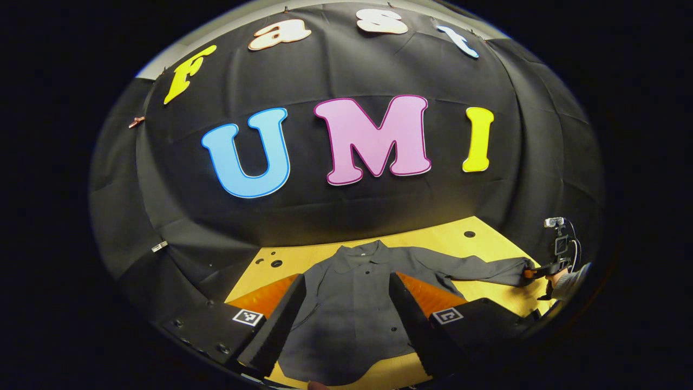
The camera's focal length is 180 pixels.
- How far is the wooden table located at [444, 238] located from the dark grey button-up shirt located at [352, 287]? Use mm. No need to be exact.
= 435
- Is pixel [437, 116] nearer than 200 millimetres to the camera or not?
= No.
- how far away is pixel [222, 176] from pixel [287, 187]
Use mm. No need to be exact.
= 260
